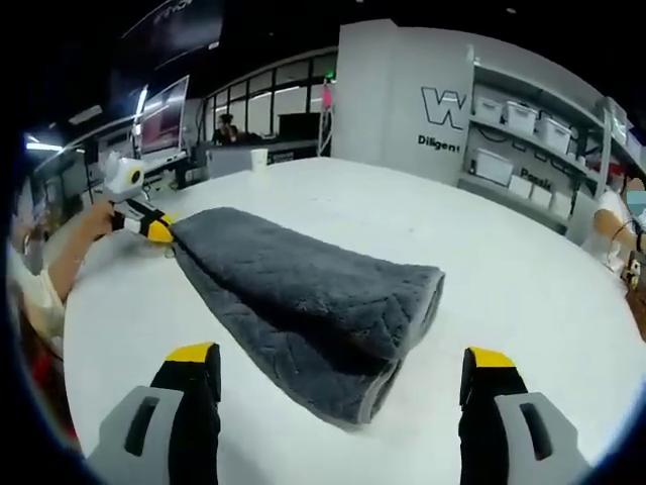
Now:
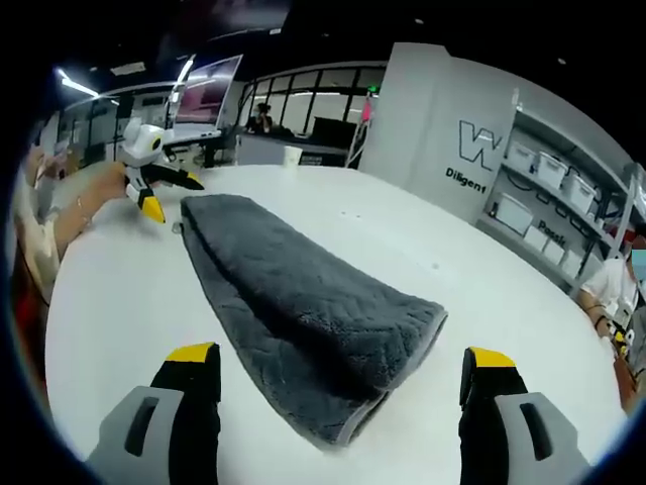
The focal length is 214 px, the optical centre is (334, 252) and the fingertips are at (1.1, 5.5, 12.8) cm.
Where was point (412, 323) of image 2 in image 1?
[408, 289]
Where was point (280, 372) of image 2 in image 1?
[292, 363]
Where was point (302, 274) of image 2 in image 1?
[294, 266]
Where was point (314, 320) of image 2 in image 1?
[310, 305]
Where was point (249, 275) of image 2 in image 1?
[245, 279]
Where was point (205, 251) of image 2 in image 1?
[199, 267]
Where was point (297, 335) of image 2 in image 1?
[299, 324]
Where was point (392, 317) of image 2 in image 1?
[388, 288]
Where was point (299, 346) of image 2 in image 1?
[303, 334]
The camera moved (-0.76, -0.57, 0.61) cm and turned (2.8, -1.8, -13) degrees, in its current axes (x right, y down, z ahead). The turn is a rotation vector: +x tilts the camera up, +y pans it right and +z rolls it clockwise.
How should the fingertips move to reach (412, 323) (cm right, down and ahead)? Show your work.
Match in image 1: (408, 289)
Lens distortion: too large to triangulate
Depth by eye ≈ 15.2 cm
Right of the camera ≈ 6.1 cm
Down from the camera ≈ 5.5 cm
From the fingertips = (right, down, depth) − fingertips = (6.1, 5.5, 15.2) − (1.1, 5.5, 12.8) = (5.0, 0.0, 2.4) cm
Between the fingers? no
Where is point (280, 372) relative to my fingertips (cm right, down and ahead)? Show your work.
Match in image 1: (292, 363)
Lens distortion: too large to triangulate
Depth by eye ≈ 13.8 cm
Right of the camera ≈ -4.0 cm
Down from the camera ≈ 8.9 cm
From the fingertips = (right, down, depth) − fingertips = (-4.0, 8.9, 13.8) − (1.1, 5.5, 12.8) = (-5.1, 3.4, 1.0) cm
Between the fingers? no
